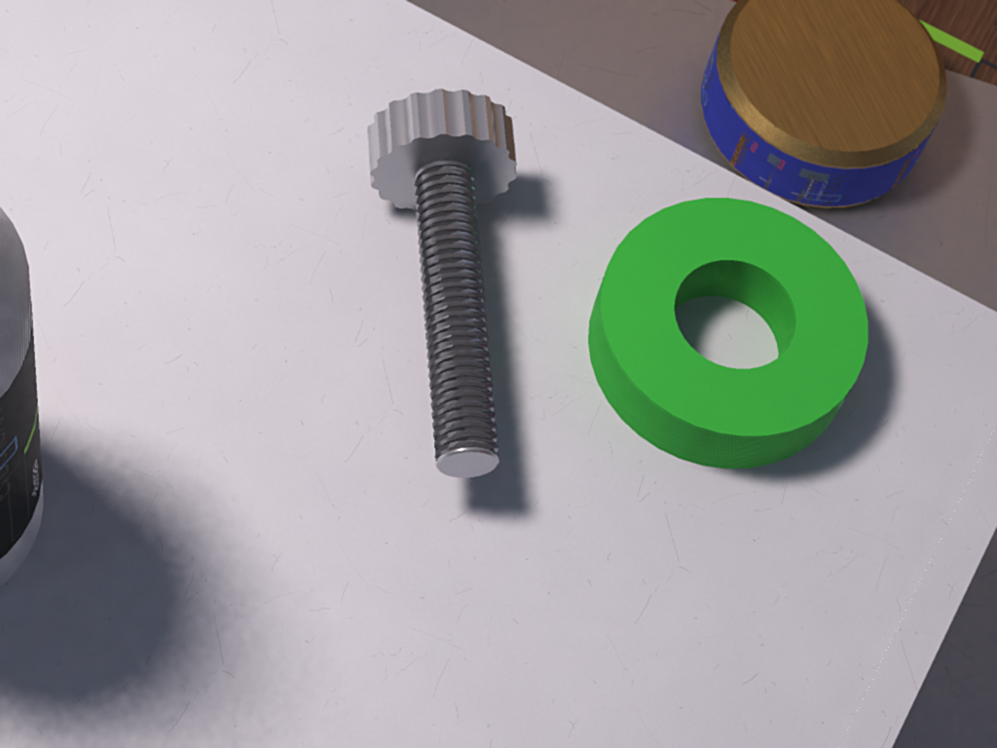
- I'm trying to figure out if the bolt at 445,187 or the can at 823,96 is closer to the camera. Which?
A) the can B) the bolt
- B)
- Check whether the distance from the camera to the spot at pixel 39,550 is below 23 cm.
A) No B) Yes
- A)
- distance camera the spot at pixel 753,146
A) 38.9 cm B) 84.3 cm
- B)
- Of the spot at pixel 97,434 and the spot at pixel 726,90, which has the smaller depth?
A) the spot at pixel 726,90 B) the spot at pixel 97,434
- B)
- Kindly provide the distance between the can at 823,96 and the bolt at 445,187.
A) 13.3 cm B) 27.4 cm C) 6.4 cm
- B)
